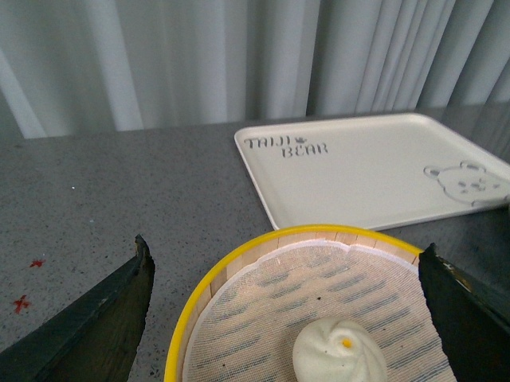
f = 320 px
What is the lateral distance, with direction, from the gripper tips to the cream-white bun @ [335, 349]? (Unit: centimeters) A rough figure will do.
right 4 centimeters
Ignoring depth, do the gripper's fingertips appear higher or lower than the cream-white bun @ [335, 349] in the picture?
higher
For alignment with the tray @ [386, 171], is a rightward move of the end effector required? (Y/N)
Y
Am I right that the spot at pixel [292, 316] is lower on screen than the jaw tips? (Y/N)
Y
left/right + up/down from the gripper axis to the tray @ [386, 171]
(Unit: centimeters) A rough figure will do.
right 19 centimeters, then down 14 centimeters
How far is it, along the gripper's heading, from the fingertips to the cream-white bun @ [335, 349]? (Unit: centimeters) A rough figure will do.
4 centimeters
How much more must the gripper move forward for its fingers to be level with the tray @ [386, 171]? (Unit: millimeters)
351 millimeters
